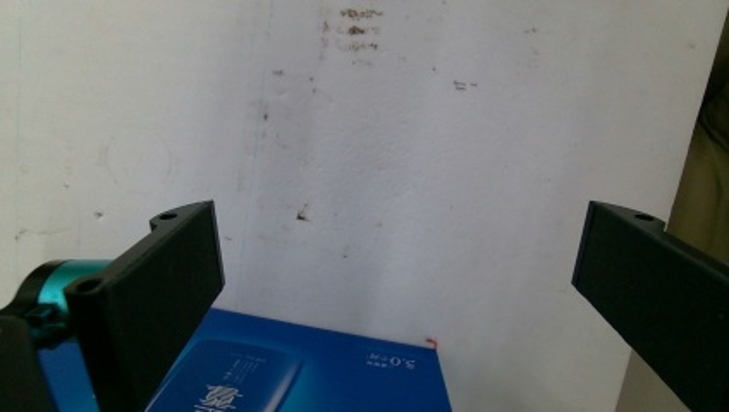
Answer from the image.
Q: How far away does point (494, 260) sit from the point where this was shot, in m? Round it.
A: 0.27m
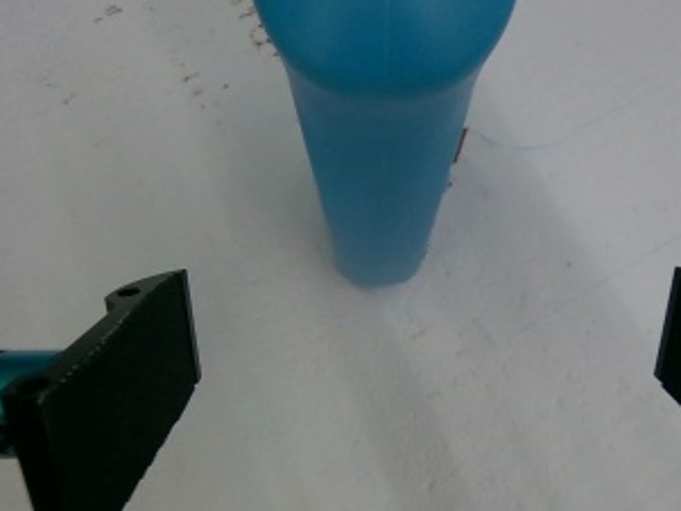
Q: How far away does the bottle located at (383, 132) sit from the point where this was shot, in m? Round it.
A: 0.10m
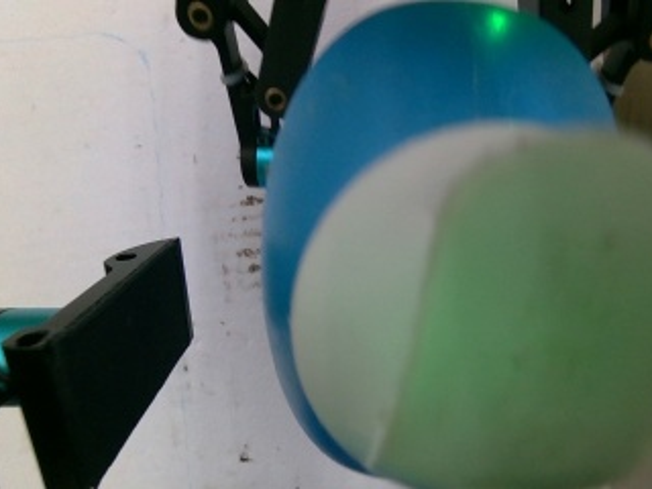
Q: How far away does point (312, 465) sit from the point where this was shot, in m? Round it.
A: 0.31m
